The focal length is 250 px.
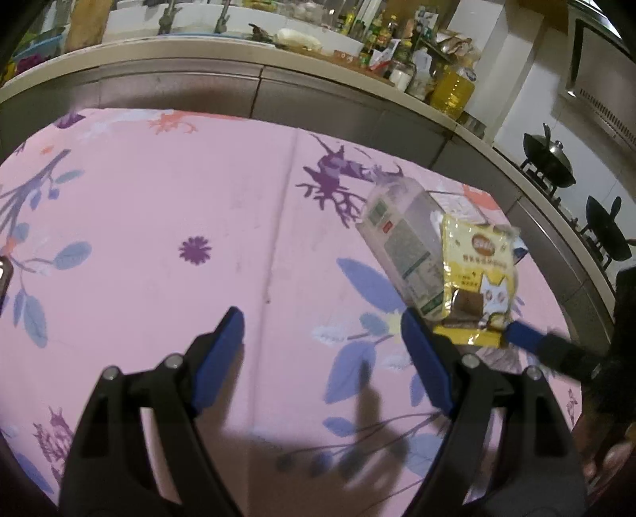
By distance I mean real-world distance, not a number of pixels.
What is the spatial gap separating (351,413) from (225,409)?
7.6 centimetres

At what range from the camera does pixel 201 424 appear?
0.10 meters

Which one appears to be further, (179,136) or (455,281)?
(179,136)

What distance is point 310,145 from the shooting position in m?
0.35

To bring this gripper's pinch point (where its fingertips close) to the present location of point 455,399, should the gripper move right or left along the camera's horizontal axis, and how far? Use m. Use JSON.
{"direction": "right", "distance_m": 0.041}

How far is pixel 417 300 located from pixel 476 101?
144.8 cm

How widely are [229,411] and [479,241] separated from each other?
0.679ft

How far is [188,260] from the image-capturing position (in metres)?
0.16

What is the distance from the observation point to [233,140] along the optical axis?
11.47 inches

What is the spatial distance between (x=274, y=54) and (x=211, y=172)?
384 mm

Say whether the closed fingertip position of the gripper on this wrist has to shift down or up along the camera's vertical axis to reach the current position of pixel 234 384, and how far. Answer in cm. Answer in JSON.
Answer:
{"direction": "down", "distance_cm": 4.1}

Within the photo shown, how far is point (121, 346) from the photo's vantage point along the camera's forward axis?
0.335ft

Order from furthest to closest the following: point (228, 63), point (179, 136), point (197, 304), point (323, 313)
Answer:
point (228, 63) > point (179, 136) > point (323, 313) > point (197, 304)

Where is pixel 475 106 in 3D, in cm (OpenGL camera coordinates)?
(87.1, 82.6, -100.6)

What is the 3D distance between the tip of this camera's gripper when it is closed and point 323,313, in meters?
0.04

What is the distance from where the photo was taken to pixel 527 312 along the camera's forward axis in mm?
266

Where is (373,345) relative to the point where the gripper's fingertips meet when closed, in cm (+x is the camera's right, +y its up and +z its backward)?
(3.7, -3.3, -3.5)

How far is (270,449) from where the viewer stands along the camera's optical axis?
10.1 centimetres

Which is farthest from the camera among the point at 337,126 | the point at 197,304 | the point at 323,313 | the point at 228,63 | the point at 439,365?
the point at 337,126

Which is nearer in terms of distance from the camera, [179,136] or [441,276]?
[441,276]

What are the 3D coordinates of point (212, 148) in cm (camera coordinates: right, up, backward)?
(-13.5, 12.8, -26.3)

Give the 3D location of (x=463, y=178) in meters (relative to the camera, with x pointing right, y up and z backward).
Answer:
(0.542, 0.279, -0.796)

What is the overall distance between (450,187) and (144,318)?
547 mm

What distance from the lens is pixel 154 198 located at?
18.1 centimetres

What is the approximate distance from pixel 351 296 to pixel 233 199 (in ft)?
0.45

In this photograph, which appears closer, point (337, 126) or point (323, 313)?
point (323, 313)

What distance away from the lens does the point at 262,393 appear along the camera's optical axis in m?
0.12
